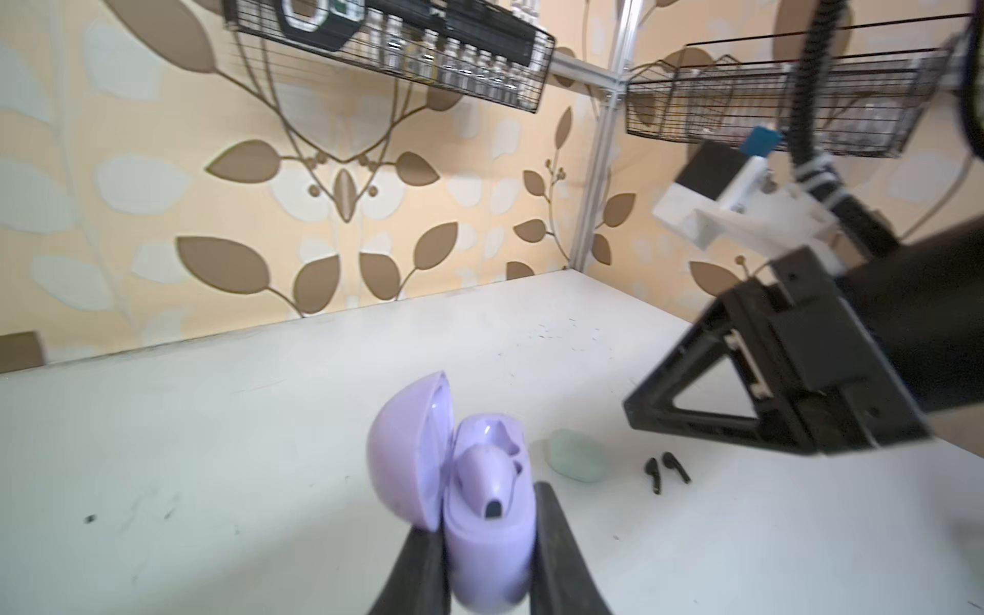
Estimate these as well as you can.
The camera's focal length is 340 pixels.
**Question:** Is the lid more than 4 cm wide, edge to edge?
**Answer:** nope

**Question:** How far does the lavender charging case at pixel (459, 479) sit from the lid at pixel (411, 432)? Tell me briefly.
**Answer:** The distance is about 1.5 cm.

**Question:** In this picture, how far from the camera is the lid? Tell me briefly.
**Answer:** The lid sits about 7.8 cm away.

